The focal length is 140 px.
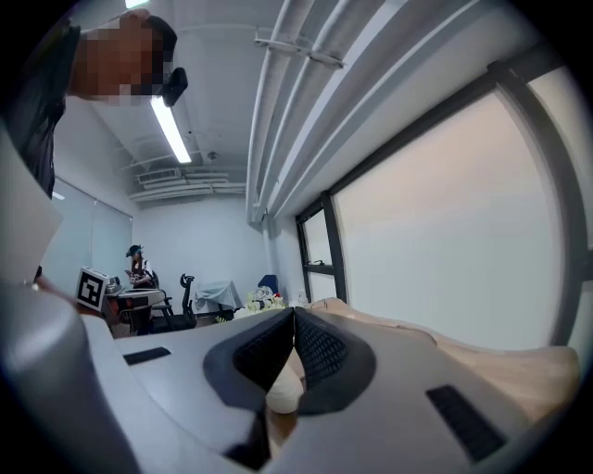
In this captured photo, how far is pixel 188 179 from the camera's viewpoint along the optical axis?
2293mm

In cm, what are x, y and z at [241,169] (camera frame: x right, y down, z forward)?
(-118.4, -149.3, 274.2)

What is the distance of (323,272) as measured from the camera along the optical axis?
5.666 feet

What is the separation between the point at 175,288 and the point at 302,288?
2517 mm

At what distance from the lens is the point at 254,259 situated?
2.85 metres

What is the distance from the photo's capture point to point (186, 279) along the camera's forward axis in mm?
1578

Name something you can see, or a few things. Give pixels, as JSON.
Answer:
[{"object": "flowers", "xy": [259, 301]}]

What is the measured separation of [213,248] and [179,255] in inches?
29.26

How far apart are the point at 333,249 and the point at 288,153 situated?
3.322 ft

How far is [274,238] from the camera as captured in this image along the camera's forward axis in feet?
9.07

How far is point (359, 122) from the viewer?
24.05 inches

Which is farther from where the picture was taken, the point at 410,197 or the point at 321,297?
the point at 321,297

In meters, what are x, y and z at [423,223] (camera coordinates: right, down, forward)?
(0.754, -0.089, 0.655)

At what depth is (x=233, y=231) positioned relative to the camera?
2.82 metres

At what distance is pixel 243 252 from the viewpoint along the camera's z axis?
2.80 metres

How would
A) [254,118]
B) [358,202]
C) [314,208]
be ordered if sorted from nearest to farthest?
[254,118] → [358,202] → [314,208]

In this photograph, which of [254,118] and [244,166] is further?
[244,166]

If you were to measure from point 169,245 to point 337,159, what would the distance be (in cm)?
329.6
